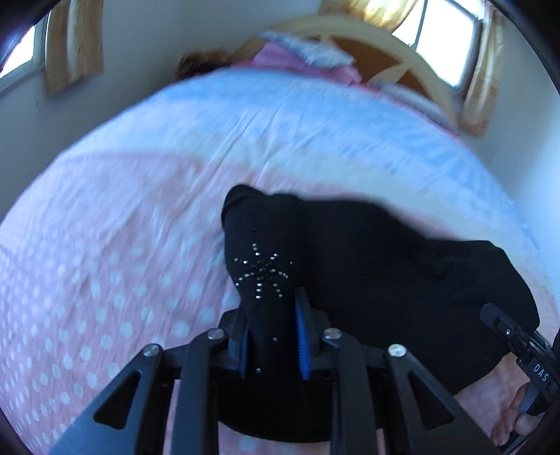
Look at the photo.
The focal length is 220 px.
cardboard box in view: false
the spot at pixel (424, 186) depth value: 0.28m
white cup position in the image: no white cup in this image
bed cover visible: true
